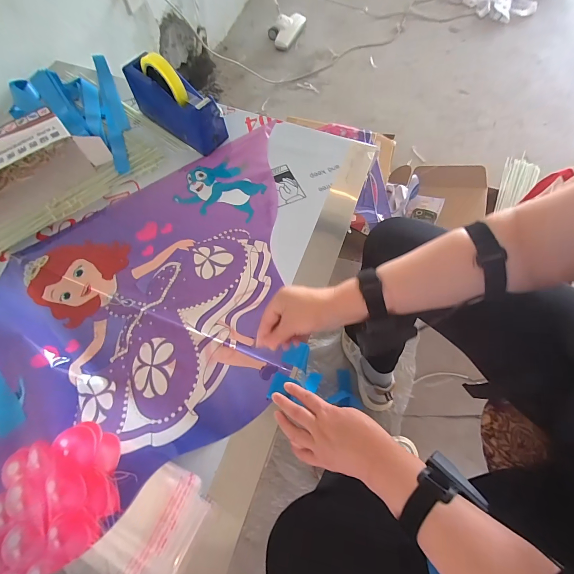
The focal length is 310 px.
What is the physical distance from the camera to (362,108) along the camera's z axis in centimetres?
129.8

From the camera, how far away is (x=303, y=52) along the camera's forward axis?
136.9cm

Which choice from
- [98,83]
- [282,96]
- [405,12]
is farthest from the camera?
[405,12]

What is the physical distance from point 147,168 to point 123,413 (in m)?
0.448

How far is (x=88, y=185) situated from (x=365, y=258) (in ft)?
1.777

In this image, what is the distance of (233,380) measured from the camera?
1.541ft

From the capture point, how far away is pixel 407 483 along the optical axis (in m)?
0.331

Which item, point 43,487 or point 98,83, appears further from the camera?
point 98,83

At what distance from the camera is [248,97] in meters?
1.306

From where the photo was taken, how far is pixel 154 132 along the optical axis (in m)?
0.646

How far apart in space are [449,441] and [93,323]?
34.64 inches

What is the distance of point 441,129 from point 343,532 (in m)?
1.342

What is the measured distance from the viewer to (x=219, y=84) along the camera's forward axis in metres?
1.289

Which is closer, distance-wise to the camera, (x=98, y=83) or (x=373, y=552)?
(x=373, y=552)

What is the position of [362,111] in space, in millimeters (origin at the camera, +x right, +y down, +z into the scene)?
(314, -732, 1298)

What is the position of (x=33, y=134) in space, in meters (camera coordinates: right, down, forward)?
(-0.449, -0.270, 0.551)

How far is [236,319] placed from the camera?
1.654 feet

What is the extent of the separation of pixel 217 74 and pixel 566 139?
149.1cm

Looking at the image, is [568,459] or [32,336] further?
[32,336]

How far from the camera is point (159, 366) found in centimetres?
47.6

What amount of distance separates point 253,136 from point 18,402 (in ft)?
1.951

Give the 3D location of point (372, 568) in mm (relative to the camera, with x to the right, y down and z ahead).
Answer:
(109, 359, 398)

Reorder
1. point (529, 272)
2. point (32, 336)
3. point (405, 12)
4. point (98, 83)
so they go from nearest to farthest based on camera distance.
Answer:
point (529, 272) → point (32, 336) → point (98, 83) → point (405, 12)
